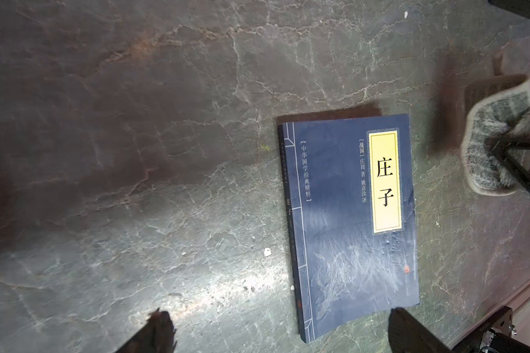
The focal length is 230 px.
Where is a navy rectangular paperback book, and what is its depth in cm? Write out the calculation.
Position in the image: (345, 159)
Edges: (343, 119), (361, 316)
Span in the image = sqrt((361 - 343)^2 + (316 - 119)^2) = 198 px
Real span ≈ 18.4 cm
Depth = focal length * real span / span in the image = 230 * 18.4 / 198 = 21.4 cm
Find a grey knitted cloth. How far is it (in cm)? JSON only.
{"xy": [513, 105], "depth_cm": 22.1}
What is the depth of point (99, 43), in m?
0.13
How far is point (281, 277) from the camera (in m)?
0.20
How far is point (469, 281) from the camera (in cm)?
37.2
